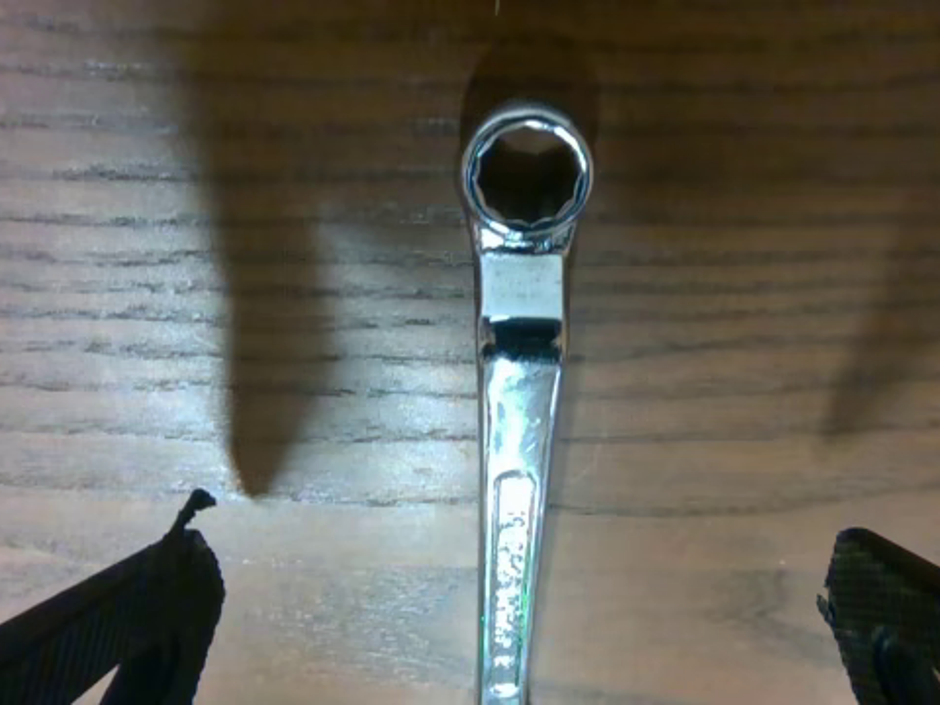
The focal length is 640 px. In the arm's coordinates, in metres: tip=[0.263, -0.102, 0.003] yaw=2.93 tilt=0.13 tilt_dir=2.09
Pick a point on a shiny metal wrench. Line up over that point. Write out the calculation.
Shiny metal wrench: at (525, 157)
Going straight down, the gripper lands at: (512, 546)
Error right in the picture ≈ 0.002 m
Error up in the picture ≈ 0.059 m
Picture right, in the arm's axes = (cos(yaw), sin(yaw)) = (cos(2.93), sin(2.93)) = (-0.978, 0.210)
Picture up, in the arm's axes = (-sin(yaw), cos(yaw)) = (-0.210, -0.978)
Move = error right × picture right + error up × picture up = 0.002 × (-0.978, 0.210) + 0.059 × (-0.210, -0.978) = (-0.014, -0.057) m
Target = tip + move = (0.263, -0.102) + (-0.014, -0.057) = (0.249, -0.159) m
Length of the move = √((-0.014)² + (-0.057)²) = 0.059 m
Lined up before the move (within 0.02 m)? 0.059 ≥ 0.02, so no
